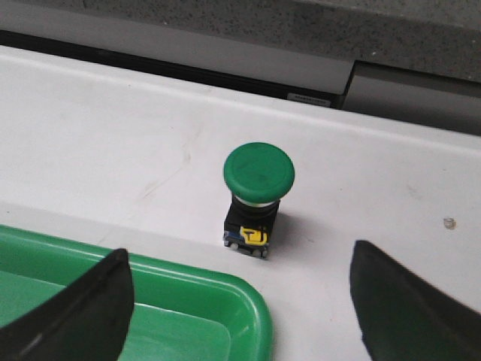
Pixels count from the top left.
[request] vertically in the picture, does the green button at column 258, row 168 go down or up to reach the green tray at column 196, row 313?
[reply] down
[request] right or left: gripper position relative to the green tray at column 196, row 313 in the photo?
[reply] right
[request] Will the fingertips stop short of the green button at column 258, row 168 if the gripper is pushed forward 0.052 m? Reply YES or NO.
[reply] YES
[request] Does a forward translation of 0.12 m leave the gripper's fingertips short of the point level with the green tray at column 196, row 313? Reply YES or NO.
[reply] NO
